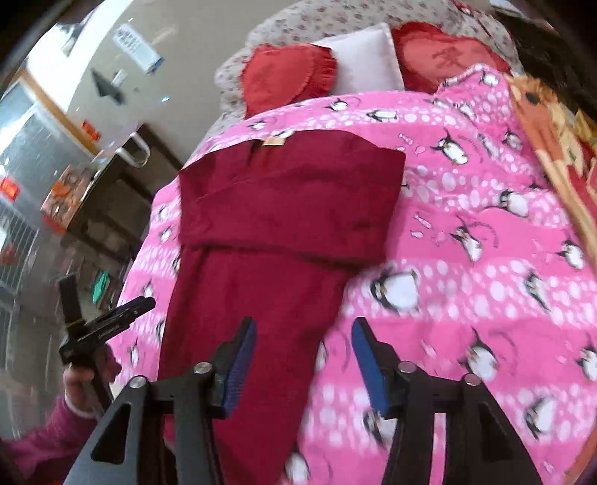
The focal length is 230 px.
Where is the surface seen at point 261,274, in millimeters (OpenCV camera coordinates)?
(-50, 13, 299)

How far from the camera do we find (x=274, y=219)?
0.989 feet

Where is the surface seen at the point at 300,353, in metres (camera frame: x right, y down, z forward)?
(0.000, 0.092, 0.226)

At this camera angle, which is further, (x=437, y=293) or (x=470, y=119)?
(x=470, y=119)

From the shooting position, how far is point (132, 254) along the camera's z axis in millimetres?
1759

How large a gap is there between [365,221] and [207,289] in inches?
10.04

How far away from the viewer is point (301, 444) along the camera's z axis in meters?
0.185

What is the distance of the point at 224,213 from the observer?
359mm

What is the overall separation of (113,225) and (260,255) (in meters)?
1.507

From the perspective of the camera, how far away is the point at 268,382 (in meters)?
0.226

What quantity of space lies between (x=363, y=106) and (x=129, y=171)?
2.445 metres

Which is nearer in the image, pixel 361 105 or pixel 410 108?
pixel 410 108

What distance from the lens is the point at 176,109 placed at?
1.195m

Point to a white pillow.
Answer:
[362,60]

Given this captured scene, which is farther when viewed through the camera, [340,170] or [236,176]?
[236,176]

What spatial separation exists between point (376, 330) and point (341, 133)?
260 mm

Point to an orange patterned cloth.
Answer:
(552, 123)

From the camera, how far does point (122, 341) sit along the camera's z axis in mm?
385

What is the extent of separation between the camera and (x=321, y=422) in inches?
7.48
